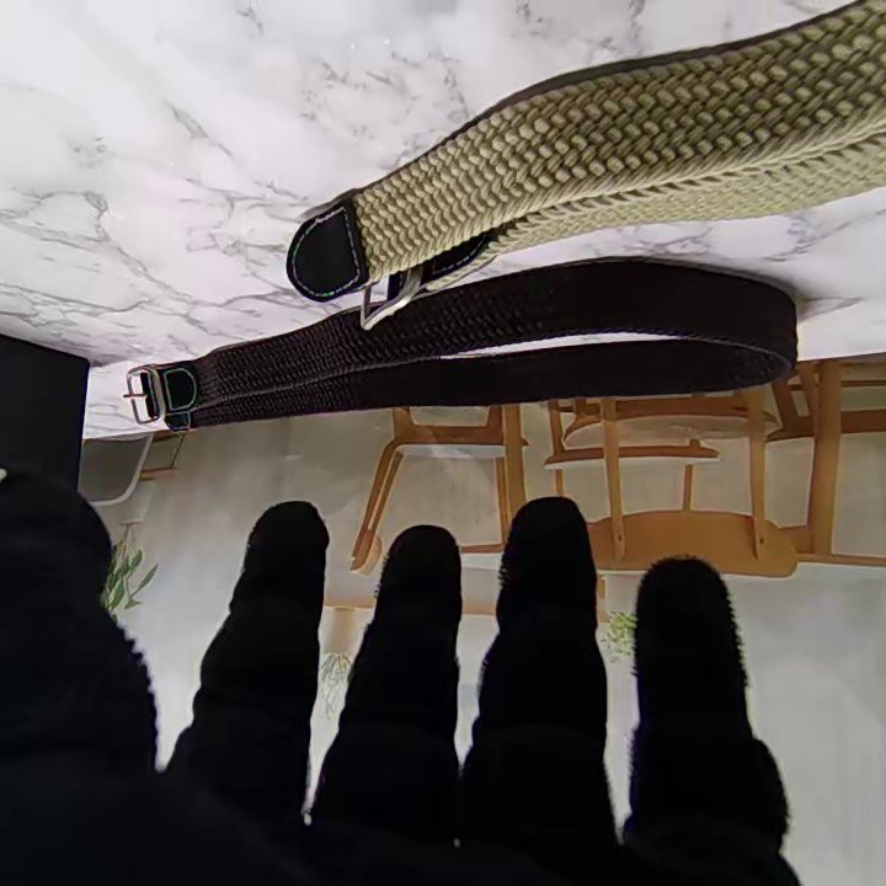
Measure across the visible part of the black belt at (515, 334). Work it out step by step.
Physical size ≈ 34.3 cm
Endpoints: (201, 357), (795, 315)
Size in the image = √((795 − 201)² + (357 − 315)²) = 595 px
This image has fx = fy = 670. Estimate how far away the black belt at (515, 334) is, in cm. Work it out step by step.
Distance from the camera = focal length × physical size ÷ size in the image = 670 × 34.3 ÷ 595 = 38.6 cm
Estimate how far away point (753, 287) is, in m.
0.303
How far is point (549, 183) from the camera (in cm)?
19.3
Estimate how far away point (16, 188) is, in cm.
25.6
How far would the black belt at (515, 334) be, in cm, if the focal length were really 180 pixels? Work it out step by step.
Distance from the camera = focal length × physical size ÷ size in the image = 180 × 34.3 ÷ 595 = 10.4 cm
